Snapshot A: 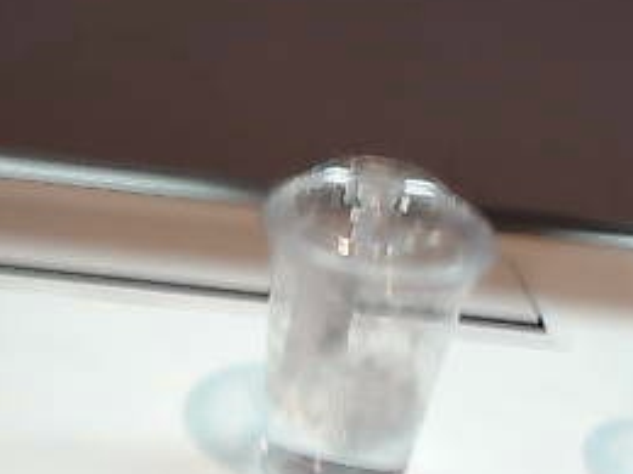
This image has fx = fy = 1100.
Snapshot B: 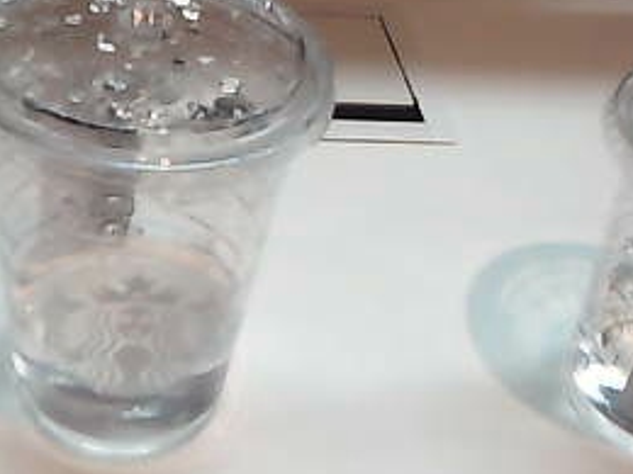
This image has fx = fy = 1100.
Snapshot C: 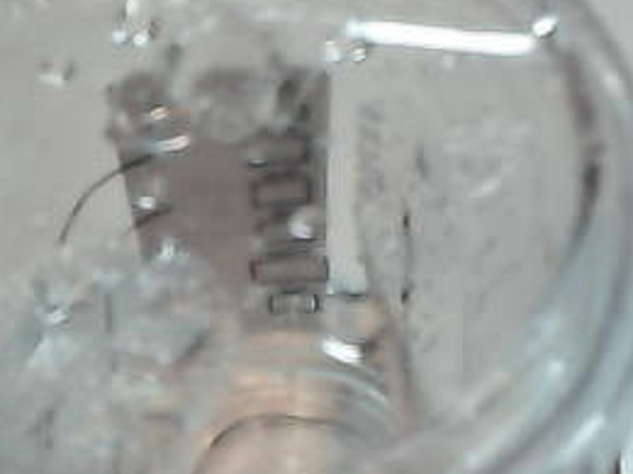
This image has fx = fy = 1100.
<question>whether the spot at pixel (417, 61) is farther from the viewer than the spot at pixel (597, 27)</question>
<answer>no</answer>
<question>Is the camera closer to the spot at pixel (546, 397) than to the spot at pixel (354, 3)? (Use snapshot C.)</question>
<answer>yes</answer>
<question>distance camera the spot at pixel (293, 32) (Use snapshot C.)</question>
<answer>12 cm</answer>
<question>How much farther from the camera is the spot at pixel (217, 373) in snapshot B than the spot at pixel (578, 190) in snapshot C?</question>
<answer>22 cm</answer>
